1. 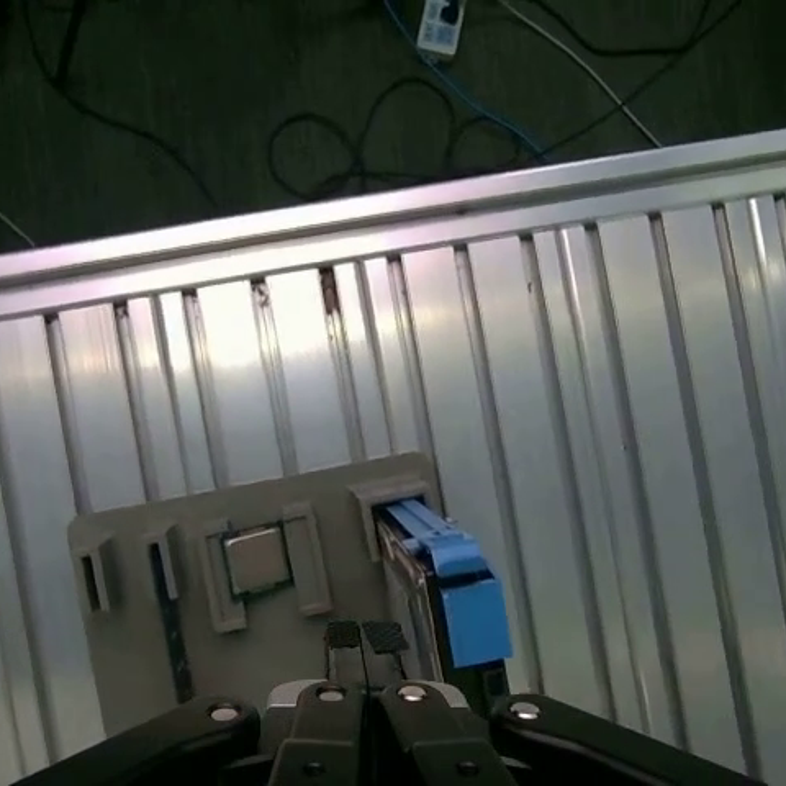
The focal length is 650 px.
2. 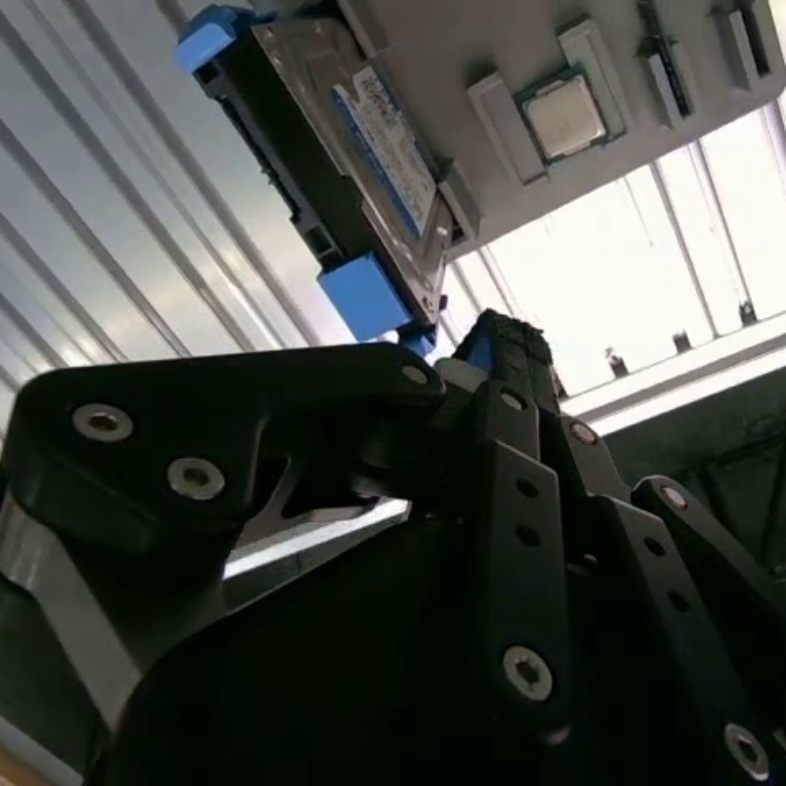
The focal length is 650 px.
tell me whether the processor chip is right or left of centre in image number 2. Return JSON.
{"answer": "right"}
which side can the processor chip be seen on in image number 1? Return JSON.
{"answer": "left"}
